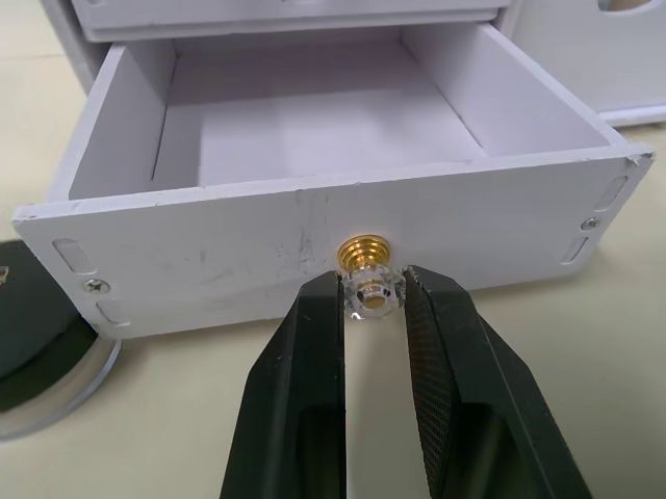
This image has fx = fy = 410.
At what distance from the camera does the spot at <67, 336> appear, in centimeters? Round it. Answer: Estimated at 10 cm.
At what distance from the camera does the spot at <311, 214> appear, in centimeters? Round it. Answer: Estimated at 9 cm.
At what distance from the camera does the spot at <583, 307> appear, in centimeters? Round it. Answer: Estimated at 13 cm.
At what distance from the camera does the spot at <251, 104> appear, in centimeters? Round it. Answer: Estimated at 18 cm.
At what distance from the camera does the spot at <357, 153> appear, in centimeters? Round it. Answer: Estimated at 16 cm.
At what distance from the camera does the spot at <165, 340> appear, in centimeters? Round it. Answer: Estimated at 12 cm.
